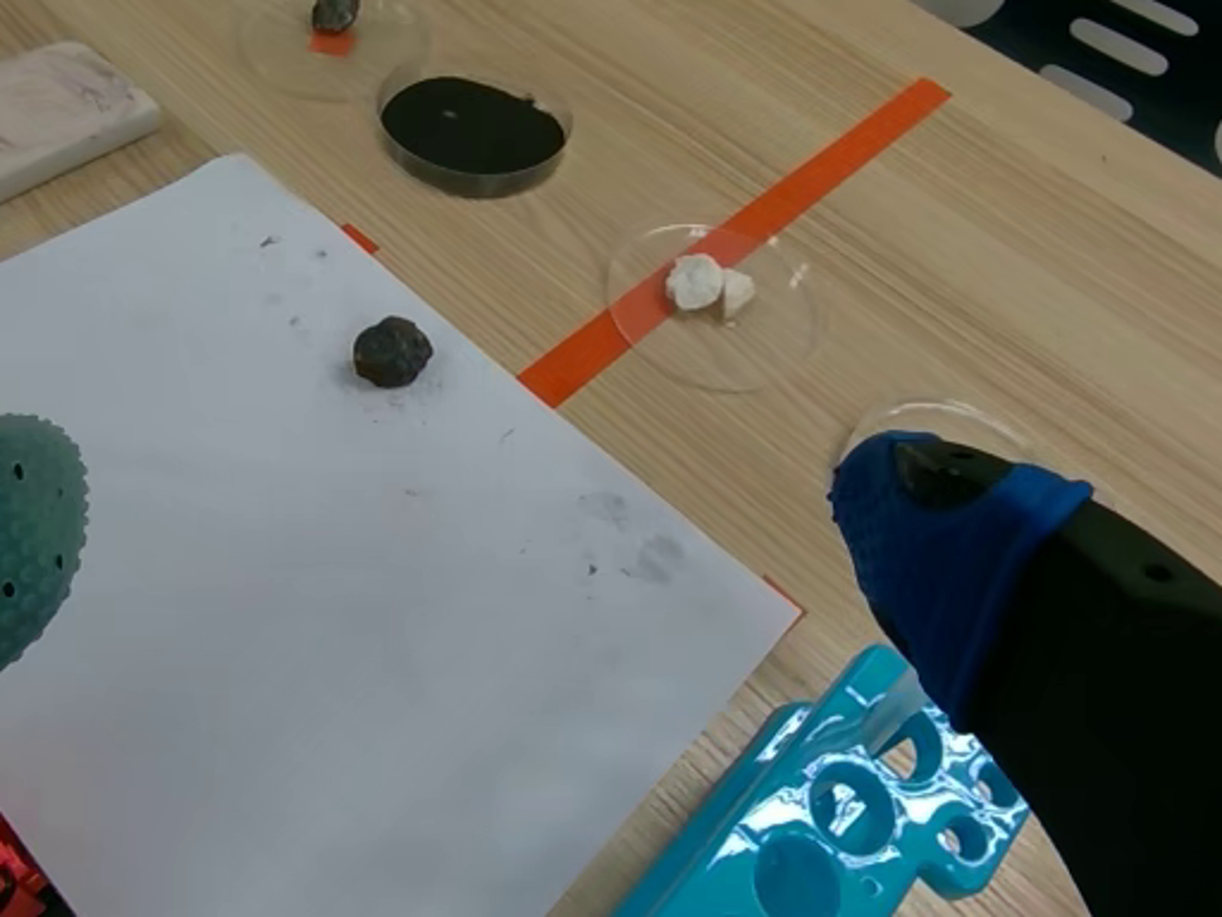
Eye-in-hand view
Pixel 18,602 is 7.3 inches above the table.
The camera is 11.1 inches above the table.
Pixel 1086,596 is 8.5 inches above the table.
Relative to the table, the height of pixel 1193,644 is 8.8 inches.
